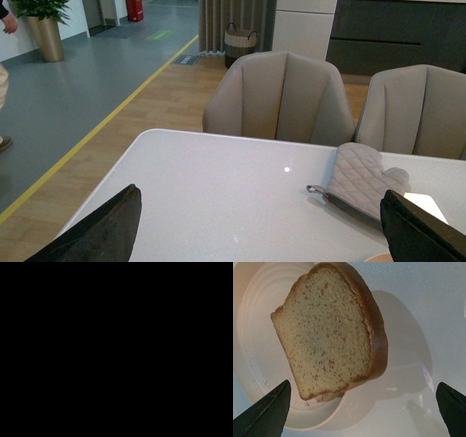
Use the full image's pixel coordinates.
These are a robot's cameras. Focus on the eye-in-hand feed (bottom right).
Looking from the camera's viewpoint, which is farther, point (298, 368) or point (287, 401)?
point (298, 368)

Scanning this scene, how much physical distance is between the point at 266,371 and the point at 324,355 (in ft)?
0.484

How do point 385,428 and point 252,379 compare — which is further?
point 252,379

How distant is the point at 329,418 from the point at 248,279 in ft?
0.661

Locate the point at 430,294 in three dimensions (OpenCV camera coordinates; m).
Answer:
(0.070, -0.048, 0.152)

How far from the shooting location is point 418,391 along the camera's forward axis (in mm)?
171

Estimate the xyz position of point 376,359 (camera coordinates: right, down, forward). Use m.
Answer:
(0.017, 0.007, 0.116)

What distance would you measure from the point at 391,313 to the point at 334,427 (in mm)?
160

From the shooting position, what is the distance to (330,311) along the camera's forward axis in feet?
0.443

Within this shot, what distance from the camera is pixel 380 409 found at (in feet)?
0.637

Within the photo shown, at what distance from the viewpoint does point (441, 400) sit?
9.8 cm

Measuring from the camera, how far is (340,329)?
13.1 cm

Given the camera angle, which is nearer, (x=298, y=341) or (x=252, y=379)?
(x=298, y=341)

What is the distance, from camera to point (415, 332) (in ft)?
0.536

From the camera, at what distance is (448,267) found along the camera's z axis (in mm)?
143

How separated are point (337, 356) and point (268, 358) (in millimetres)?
157

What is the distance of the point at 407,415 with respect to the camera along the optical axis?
0.180 metres
